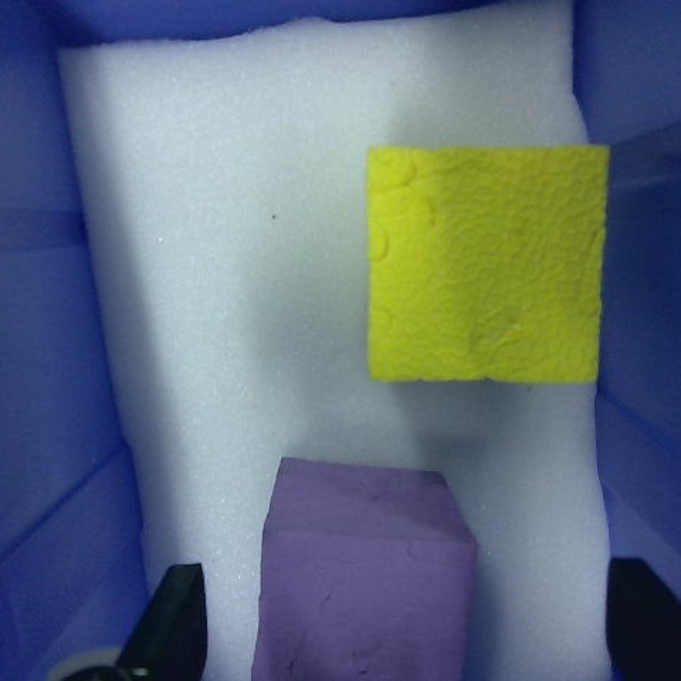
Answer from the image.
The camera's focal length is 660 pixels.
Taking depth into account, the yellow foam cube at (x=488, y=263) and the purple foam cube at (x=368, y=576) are 9.3 centimeters apart.
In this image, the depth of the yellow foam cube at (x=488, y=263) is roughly 16.7 centimeters.
